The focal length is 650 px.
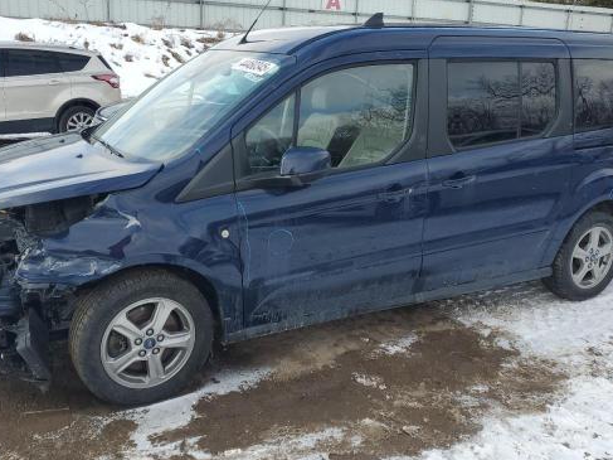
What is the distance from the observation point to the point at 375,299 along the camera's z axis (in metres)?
4.00

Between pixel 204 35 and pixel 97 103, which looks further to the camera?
pixel 204 35

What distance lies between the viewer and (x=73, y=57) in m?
11.3

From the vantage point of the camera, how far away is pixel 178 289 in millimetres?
3315

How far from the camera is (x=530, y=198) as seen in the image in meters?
4.48

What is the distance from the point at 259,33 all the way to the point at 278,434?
8.40 feet

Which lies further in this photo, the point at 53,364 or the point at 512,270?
the point at 512,270

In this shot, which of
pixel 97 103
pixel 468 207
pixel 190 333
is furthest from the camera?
pixel 97 103

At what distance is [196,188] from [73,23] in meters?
18.7

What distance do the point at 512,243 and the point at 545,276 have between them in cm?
59

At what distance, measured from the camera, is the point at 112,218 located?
10.3 ft

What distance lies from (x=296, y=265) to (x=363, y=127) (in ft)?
2.98

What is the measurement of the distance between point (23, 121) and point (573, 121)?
9.08m

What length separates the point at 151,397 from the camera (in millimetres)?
3398

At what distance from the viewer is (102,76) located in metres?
11.4

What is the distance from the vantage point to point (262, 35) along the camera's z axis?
4.20m

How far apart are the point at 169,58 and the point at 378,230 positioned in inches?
679

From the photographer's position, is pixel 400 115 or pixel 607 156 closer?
pixel 400 115

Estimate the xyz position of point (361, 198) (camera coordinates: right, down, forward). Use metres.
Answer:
(0.32, -0.18, 3.73)

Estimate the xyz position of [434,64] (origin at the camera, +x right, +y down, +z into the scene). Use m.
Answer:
(0.79, -1.02, 4.02)

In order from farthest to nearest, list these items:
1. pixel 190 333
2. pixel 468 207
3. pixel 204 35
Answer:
pixel 204 35 → pixel 468 207 → pixel 190 333

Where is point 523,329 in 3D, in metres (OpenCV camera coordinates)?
(1.51, 0.69, 4.54)

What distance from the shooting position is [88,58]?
11447 millimetres
